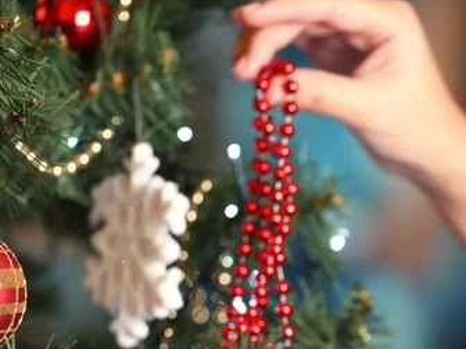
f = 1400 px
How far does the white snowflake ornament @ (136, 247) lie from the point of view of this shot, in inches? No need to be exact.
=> It's 28 in away.
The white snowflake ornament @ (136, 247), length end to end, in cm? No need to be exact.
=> I make the white snowflake ornament @ (136, 247) about 10 cm.
